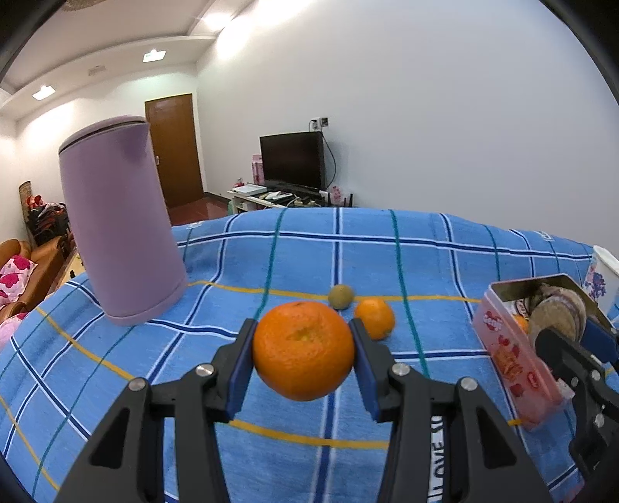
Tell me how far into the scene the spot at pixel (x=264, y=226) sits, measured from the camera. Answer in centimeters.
About 31.6 centimeters from the camera.
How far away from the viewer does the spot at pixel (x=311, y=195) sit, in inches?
Depth: 66.2 inches.
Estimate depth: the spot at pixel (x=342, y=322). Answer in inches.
3.9 inches from the camera.
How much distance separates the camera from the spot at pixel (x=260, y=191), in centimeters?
Close to 207.7 centimeters.
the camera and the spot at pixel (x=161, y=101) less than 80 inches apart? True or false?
false
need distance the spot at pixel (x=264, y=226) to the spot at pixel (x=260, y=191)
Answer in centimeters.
Estimated: 189.5 centimeters.
